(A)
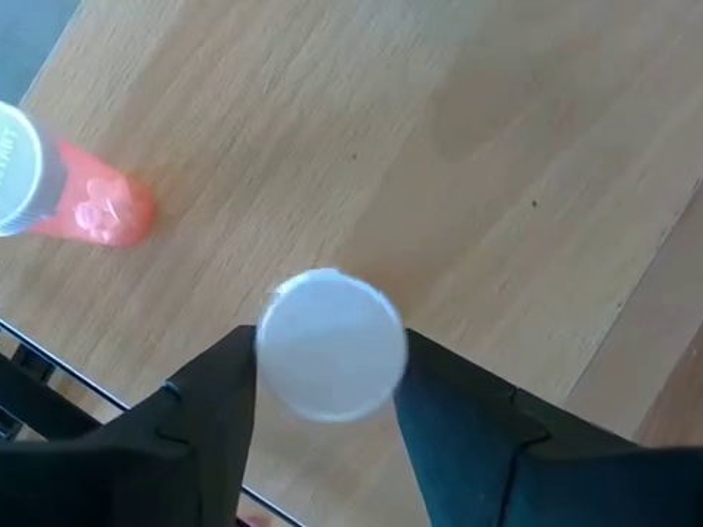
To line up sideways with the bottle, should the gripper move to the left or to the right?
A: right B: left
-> B
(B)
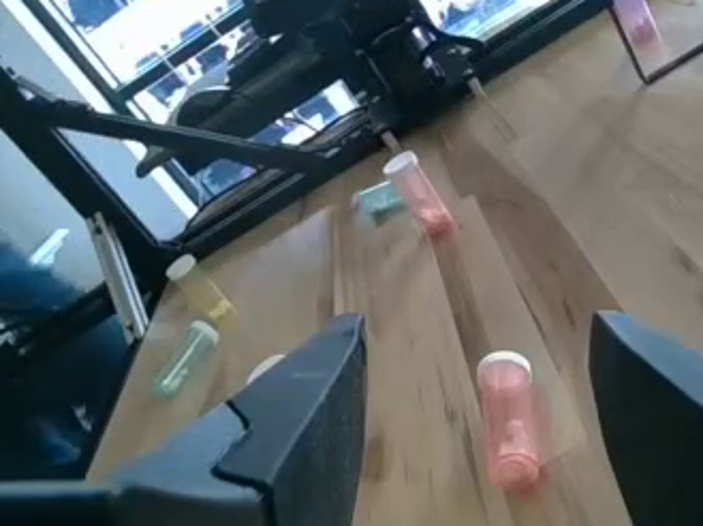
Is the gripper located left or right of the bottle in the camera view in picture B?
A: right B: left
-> B
